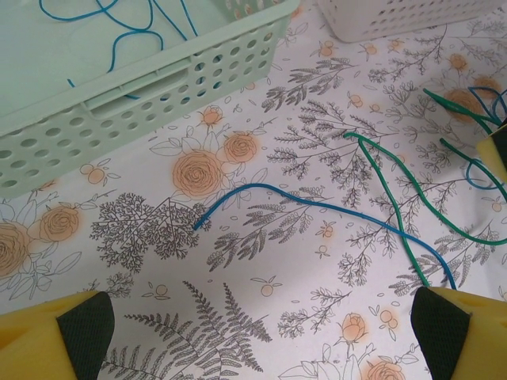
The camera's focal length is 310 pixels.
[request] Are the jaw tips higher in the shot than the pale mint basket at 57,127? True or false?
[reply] False.
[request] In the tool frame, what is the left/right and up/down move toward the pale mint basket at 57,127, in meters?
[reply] The sideways and vertical offset from the gripper's axis to the pale mint basket at 57,127 is 0.123 m to the left and 0.025 m up.
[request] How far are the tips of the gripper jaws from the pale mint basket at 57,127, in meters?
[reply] Looks like 0.170 m.
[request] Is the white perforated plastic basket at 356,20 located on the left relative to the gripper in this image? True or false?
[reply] false
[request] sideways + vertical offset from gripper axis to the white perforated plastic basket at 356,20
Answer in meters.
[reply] Shift 0.086 m to the right and 0.089 m up.
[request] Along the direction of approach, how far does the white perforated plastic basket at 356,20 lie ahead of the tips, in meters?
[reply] About 0.239 m along the axis.
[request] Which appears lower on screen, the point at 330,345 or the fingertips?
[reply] The point at 330,345 is lower in the photo.
